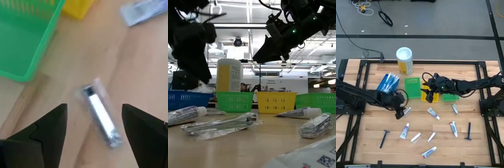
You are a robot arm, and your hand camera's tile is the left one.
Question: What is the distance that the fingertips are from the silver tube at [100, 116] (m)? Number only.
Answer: 0.071

